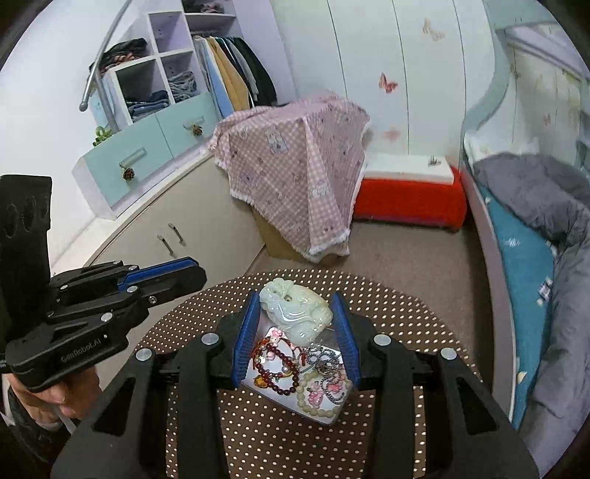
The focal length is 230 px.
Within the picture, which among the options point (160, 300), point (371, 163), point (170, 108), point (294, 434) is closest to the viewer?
point (160, 300)

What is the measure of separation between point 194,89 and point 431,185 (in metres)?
1.385

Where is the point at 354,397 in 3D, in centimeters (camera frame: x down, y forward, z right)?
(17.8, 20.8, 6.8)

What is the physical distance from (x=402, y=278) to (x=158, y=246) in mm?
1157

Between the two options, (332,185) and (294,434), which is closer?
(294,434)

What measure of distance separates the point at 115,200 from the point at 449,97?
1.790 m

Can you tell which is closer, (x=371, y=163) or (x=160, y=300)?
(x=160, y=300)

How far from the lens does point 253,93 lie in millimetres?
1125

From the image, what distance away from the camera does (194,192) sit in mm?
898

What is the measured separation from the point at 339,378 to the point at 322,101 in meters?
1.210

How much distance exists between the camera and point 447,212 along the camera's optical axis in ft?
3.693

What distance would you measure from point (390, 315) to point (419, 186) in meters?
1.092

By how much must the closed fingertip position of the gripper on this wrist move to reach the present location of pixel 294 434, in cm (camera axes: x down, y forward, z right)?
(18.1, 5.9, -0.1)

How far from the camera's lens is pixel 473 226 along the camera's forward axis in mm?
1197

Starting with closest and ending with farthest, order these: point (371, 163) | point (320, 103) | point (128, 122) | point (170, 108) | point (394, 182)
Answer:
point (128, 122) → point (170, 108) → point (320, 103) → point (394, 182) → point (371, 163)

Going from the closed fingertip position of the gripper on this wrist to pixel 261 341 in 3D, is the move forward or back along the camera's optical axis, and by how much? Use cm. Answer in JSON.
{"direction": "forward", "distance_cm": 15.5}

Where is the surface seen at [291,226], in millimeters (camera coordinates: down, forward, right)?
(-69, 1113, -13)

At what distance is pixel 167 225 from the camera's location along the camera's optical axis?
2.612 ft

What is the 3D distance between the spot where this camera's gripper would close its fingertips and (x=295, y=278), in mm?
240

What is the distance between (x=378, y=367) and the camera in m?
0.067

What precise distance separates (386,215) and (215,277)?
105.2 centimetres

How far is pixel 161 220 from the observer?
0.769 metres

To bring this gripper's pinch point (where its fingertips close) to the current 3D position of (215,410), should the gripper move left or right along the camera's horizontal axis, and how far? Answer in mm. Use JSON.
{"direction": "left", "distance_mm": 24}

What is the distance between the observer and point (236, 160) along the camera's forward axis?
39.67 inches

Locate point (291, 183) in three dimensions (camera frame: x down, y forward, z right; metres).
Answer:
(-0.249, 0.965, -0.010)

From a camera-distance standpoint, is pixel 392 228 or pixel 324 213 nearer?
pixel 324 213

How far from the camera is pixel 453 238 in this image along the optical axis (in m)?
1.183
